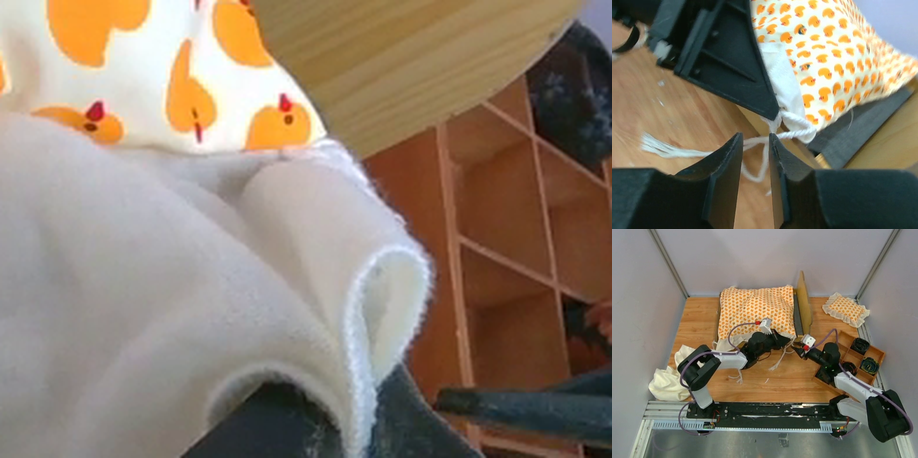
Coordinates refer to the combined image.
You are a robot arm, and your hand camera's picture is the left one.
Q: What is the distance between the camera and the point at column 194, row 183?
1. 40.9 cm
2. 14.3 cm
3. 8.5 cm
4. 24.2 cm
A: 2
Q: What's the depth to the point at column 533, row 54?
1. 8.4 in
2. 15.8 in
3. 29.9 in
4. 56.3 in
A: 1
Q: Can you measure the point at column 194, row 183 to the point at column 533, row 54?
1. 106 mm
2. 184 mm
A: 1
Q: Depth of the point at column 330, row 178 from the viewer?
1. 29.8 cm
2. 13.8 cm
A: 2
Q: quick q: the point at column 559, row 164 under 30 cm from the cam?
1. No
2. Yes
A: 1
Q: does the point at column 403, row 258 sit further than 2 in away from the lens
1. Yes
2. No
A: 1
